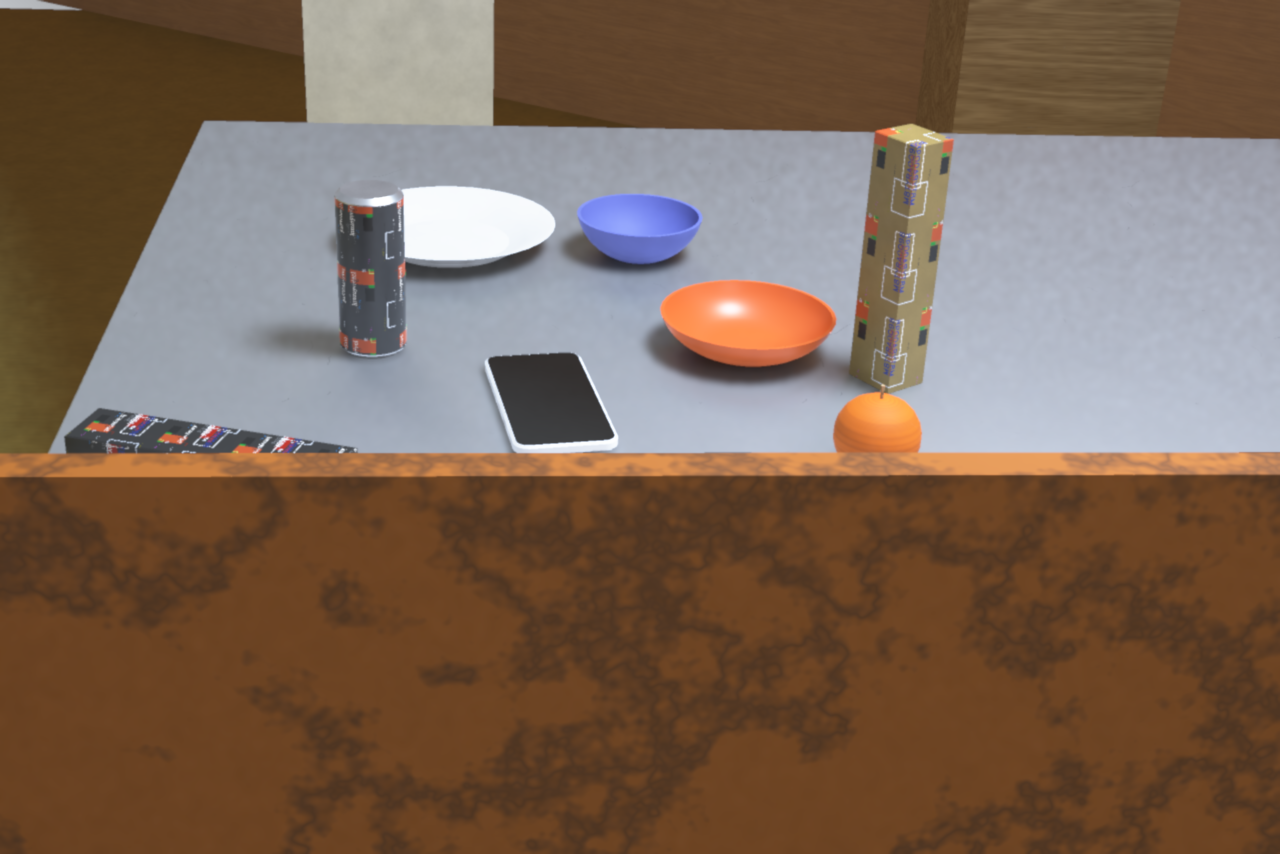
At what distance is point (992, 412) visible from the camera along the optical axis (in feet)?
4.406

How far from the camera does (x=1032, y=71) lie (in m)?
3.868

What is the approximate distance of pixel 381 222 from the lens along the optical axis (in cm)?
132.8

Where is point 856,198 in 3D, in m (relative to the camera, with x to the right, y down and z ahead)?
(0.223, -0.235, 1.783)

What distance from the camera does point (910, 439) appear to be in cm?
121.1

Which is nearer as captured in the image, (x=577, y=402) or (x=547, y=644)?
(x=547, y=644)

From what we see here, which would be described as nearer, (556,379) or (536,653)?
(536,653)

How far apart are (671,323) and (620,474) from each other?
2.288 feet

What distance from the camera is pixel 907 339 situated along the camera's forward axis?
53.21 inches

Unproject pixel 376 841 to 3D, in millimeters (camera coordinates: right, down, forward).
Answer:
(-117, 185, 773)

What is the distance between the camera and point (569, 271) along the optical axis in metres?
1.567

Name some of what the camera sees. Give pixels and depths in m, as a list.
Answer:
- box (900, 256): 1.314 m
- can (371, 268): 1.342 m

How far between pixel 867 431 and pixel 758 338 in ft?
0.834

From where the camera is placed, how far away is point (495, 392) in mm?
1321

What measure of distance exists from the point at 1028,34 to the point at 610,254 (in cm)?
252.0

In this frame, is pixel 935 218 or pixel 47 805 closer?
pixel 47 805

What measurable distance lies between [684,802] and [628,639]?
9.2cm

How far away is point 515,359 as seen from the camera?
137.2cm
